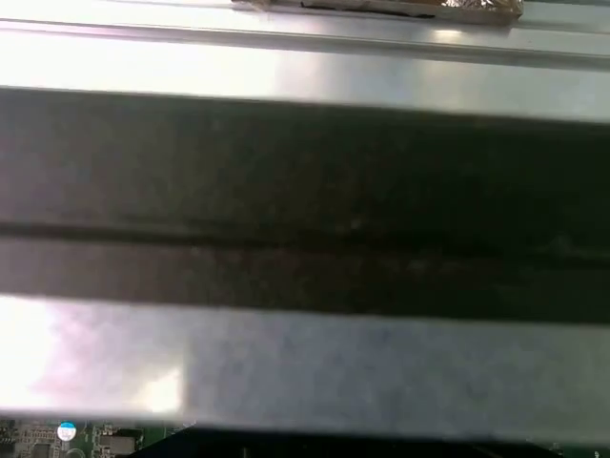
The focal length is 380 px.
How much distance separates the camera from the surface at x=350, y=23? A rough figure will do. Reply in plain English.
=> Maybe 0.21 m.
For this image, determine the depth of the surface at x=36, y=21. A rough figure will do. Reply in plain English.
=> 0.20 m from the camera.
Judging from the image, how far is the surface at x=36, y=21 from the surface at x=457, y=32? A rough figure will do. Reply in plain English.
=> roughly 0.23 m
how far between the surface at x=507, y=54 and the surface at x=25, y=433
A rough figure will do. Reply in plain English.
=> My estimate is 0.30 m.
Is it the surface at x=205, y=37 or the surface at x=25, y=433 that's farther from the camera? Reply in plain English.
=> Looks like the surface at x=205, y=37.
